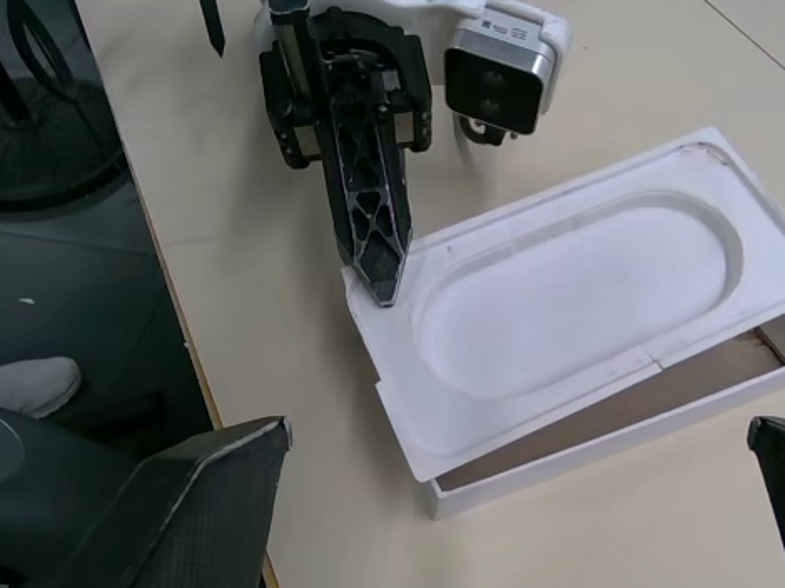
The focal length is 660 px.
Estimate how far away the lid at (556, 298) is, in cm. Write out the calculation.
Actual size ≈ 17.1 cm
Opposite edges: (381, 377), (772, 203)
Size in the image = √((772 - 381)² + (377 - 203)²) = 428 px
Depth = focal length × actual size / size in the image = 660 × 17.1 / 428 = 26.4 cm
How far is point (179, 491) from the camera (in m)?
0.07
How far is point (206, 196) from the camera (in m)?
0.33
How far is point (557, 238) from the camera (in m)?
0.27
